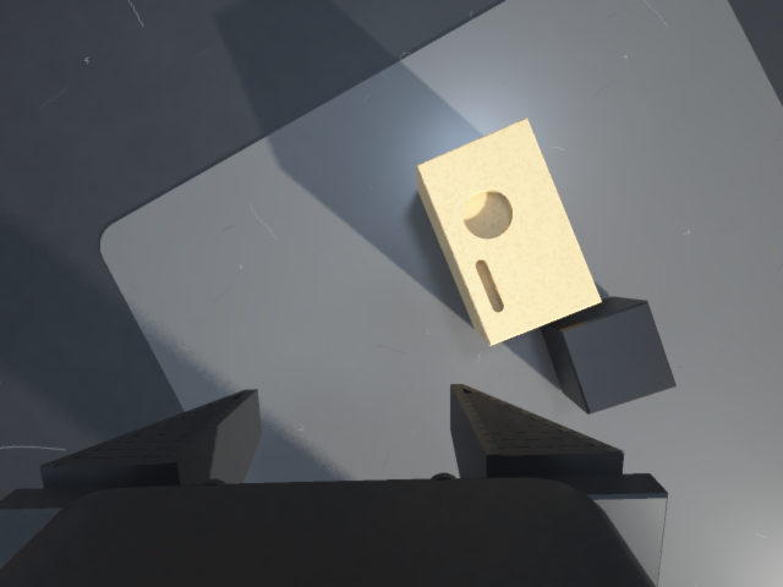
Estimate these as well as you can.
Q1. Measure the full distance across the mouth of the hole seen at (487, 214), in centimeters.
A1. 1.9 cm

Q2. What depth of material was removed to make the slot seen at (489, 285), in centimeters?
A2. 0.5 cm

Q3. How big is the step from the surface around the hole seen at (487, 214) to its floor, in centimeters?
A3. 0.5 cm

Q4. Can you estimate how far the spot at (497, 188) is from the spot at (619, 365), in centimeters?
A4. 9.1 cm

